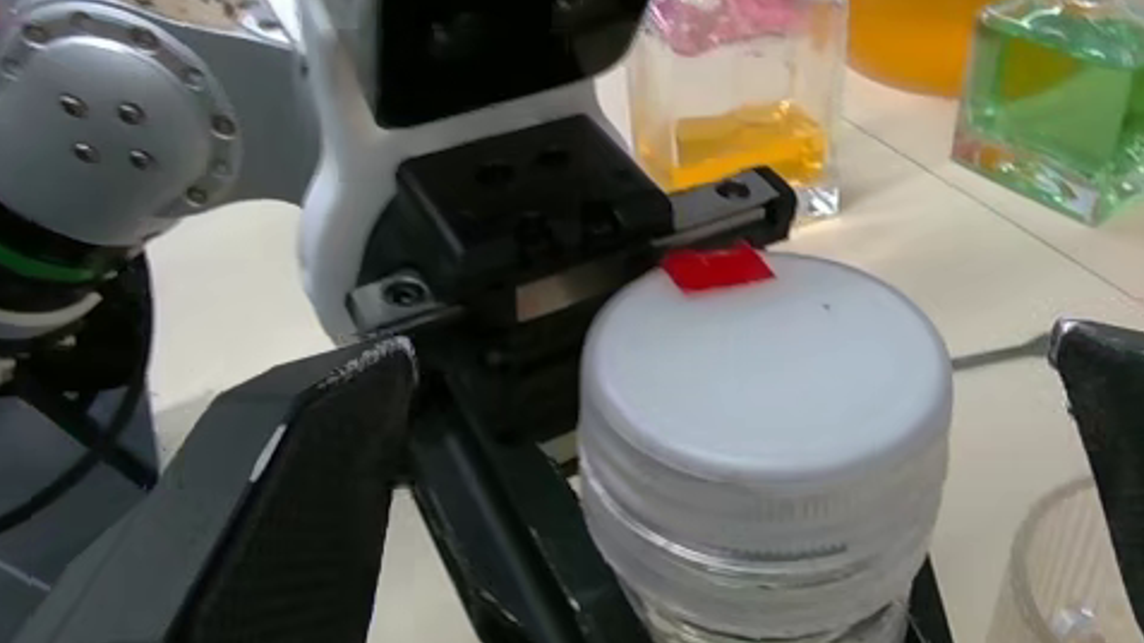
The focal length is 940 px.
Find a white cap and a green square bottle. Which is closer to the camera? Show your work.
White cap: pixel (766, 418), depth ≈ 8.9 cm
Green square bottle: pixel (1073, 80), depth ≈ 42.6 cm
Compare the depths: 8.9 < 42.6
Closer: white cap
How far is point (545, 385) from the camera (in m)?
0.14
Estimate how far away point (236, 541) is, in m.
0.06
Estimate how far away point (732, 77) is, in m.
0.41
